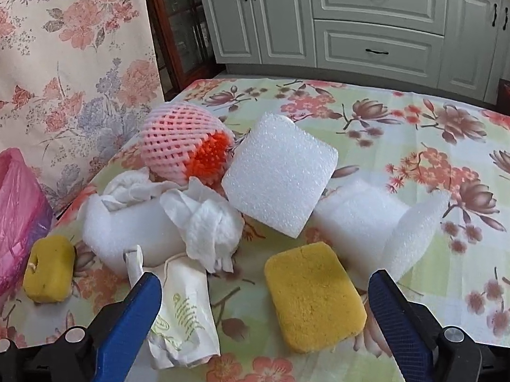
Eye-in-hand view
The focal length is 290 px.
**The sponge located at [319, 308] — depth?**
Approximately 0.157 m.

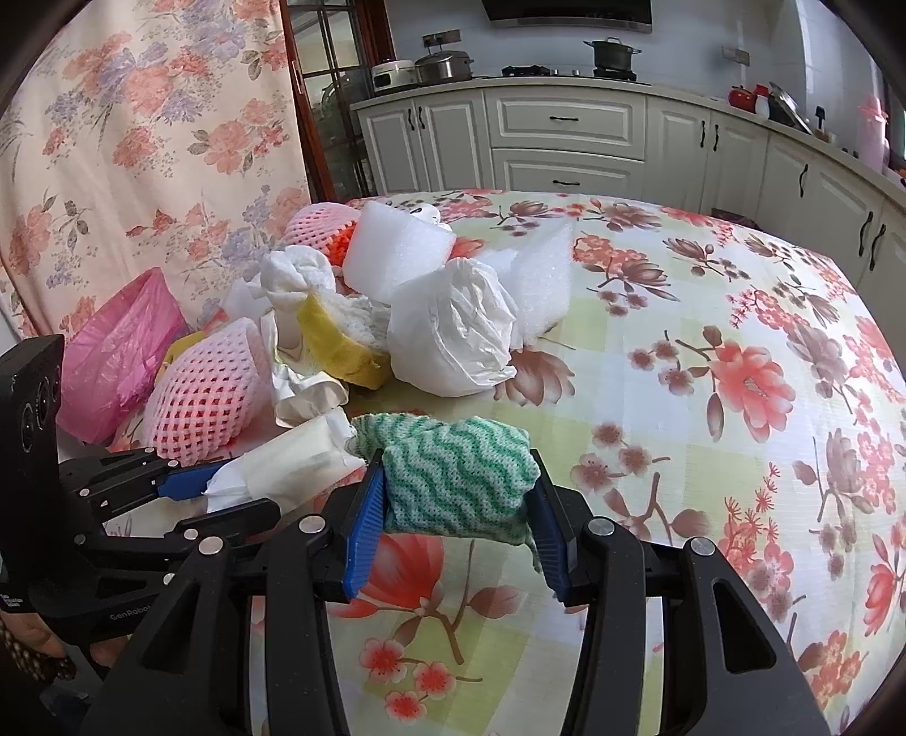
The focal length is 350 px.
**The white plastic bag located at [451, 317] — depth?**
Approximately 0.165 m.

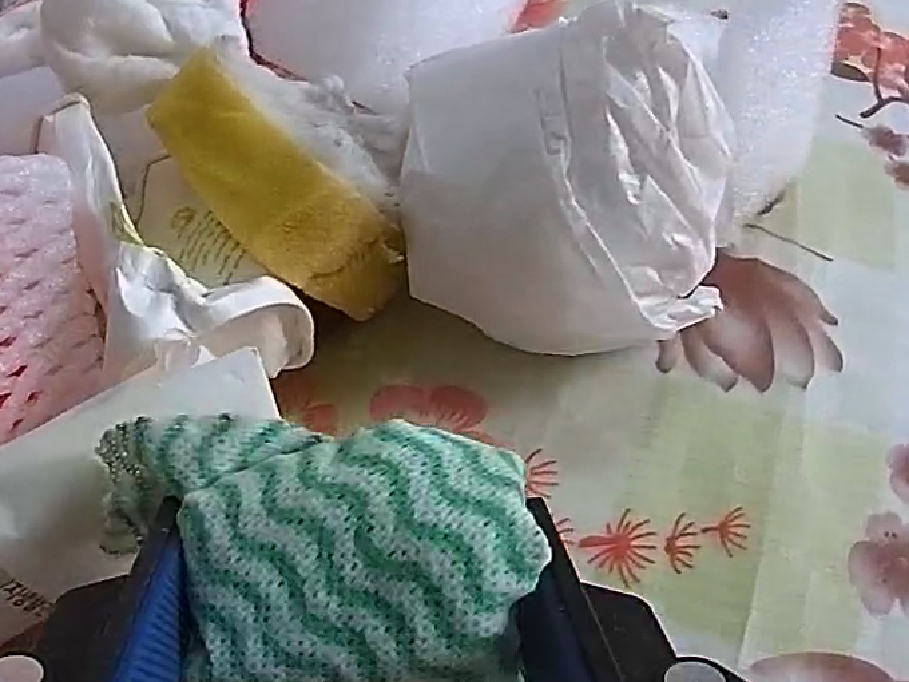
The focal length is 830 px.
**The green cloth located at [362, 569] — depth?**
Approximately 0.096 m.

